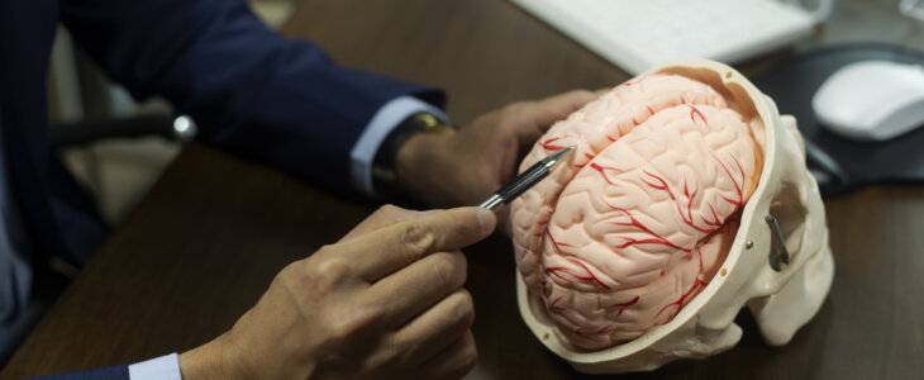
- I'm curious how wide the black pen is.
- Just about 0.8cm.
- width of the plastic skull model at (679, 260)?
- roughly 16.3cm
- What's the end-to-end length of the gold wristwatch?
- About 6.8cm, I think.
